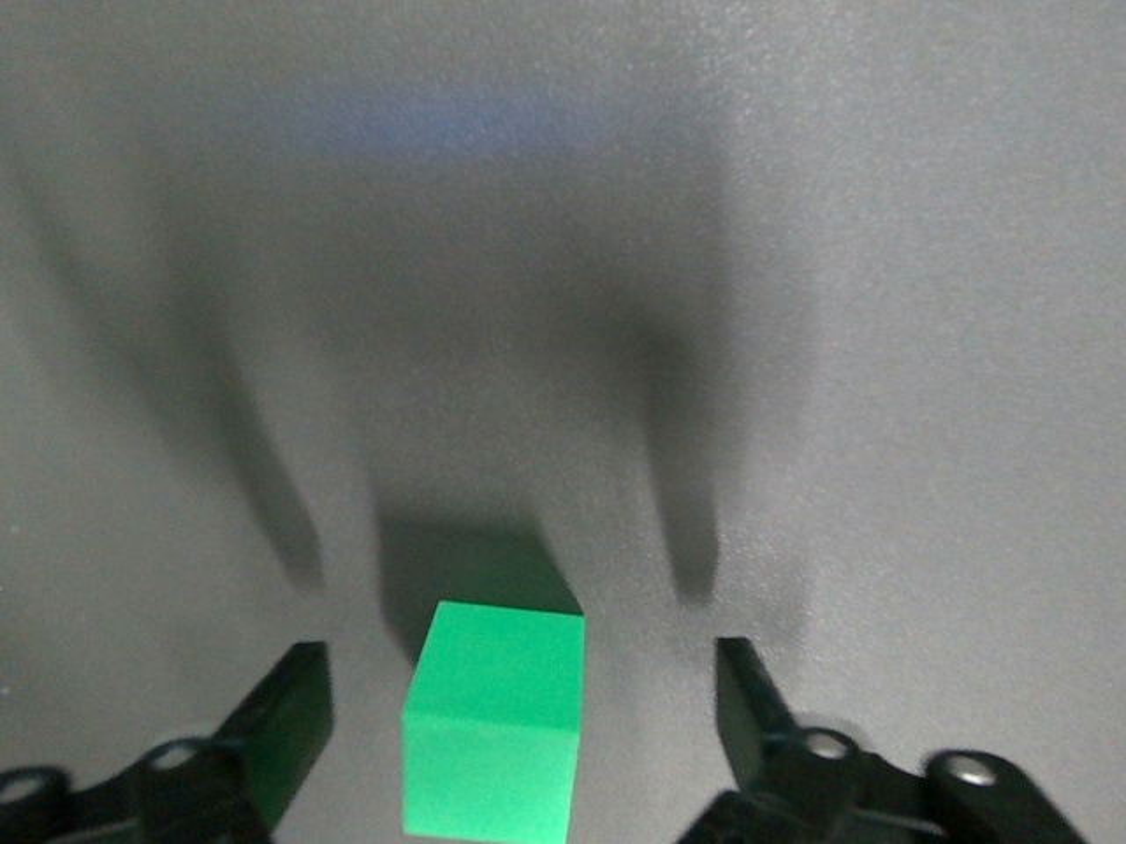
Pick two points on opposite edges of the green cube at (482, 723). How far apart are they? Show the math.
Actual size ≈ 3.3 cm
Edges: (403, 715), (578, 733)
Size in pixels = sqrt((578 - 403)^2 + (733 - 715)^2) = 176 px
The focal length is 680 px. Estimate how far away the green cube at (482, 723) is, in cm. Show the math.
Depth = focal length * actual size / size in pixels = 680 * 3.3 / 176 = 12.8 cm
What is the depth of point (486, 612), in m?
0.15
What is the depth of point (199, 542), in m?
0.15
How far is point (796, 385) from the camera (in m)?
0.13
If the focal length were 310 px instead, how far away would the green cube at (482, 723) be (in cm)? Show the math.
Depth = focal length * actual size / size in pixels = 310 * 3.3 / 176 = 5.8 cm
